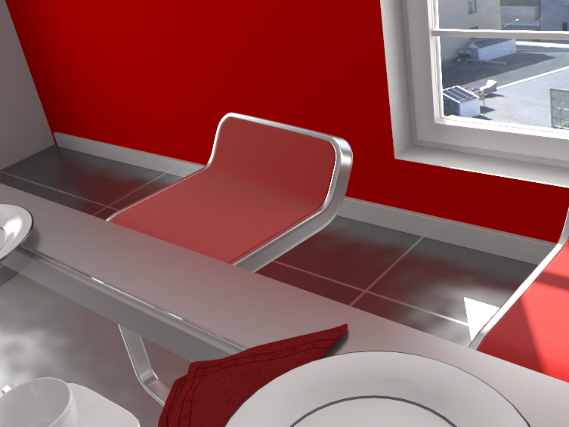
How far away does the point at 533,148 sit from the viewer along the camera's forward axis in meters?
2.23

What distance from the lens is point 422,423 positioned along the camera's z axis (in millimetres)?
472

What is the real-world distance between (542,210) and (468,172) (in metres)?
0.27

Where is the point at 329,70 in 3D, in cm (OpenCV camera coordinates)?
(17, -53, 248)

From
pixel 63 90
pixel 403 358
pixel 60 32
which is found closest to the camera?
pixel 403 358

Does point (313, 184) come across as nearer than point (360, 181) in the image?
Yes

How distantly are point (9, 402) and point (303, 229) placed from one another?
0.84 meters

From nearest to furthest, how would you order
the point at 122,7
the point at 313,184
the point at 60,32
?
the point at 313,184
the point at 122,7
the point at 60,32

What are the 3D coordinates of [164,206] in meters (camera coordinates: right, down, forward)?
(-0.26, -0.01, 1.44)

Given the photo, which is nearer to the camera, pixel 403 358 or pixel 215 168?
pixel 403 358

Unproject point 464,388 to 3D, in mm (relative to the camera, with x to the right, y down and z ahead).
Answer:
(127, 124, 479)

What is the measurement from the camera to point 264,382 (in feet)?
1.74

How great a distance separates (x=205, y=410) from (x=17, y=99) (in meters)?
3.82

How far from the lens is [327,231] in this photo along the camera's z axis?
2691 mm

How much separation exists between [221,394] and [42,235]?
1.34 feet

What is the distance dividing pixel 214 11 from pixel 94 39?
0.93 m

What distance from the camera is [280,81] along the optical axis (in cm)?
267

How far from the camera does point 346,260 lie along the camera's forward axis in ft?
8.17

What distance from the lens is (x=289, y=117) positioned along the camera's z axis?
2728mm

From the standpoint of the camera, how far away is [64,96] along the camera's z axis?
3.82 m

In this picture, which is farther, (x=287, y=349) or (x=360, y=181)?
(x=360, y=181)

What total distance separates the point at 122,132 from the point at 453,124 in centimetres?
191

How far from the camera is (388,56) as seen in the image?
2.31 metres
